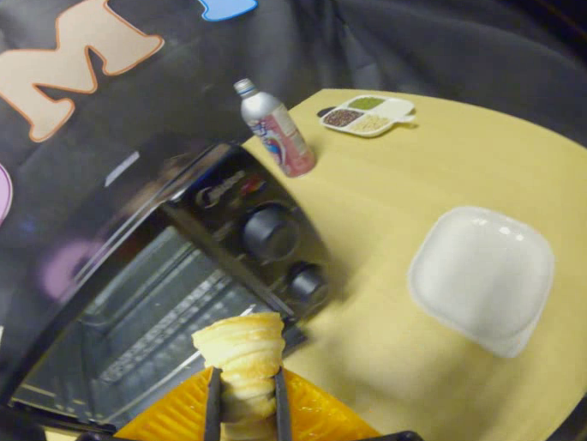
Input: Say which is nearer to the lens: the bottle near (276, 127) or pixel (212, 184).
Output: pixel (212, 184)
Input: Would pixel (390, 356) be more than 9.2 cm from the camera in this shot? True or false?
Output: True
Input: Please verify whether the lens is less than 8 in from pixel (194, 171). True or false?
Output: True
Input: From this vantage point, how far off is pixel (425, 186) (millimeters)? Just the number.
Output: 332
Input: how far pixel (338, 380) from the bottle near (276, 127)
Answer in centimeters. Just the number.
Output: 38.2
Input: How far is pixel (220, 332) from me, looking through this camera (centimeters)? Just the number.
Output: 12.4
